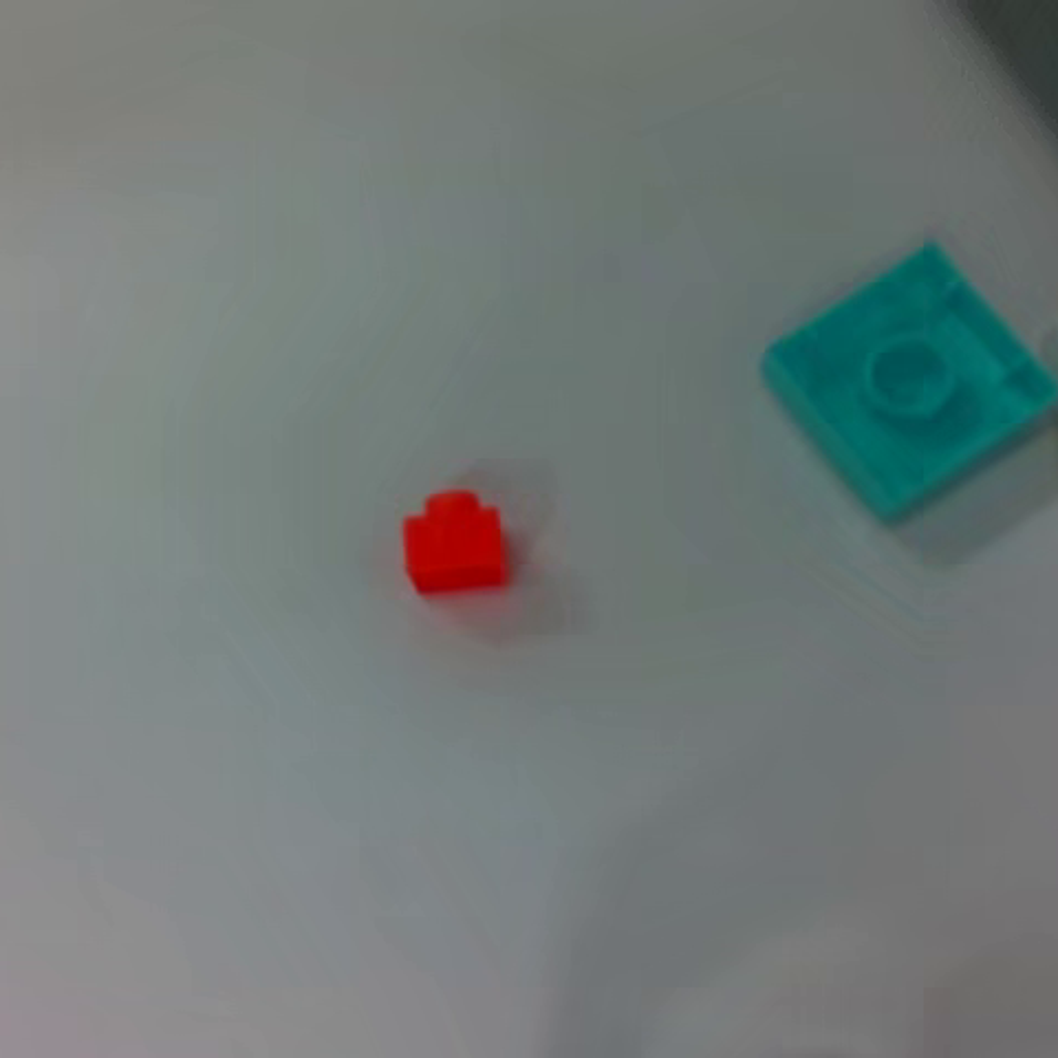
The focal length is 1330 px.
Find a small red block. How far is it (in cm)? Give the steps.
Location: (452, 545)
Edges: (401, 549), (508, 535)
Span in the image = sqrt((508 - 401)^2 + (549 - 535)^2) = 108 px
Physical span ≈ 1.7 cm
Distance from the camera = focal length * physical span / span in the image = 1330 * 1.7 / 108 = 20.9 cm
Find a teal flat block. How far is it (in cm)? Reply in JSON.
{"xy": [911, 382], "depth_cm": 21.5}
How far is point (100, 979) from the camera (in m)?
0.215
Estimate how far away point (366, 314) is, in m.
0.239
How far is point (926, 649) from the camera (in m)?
0.210
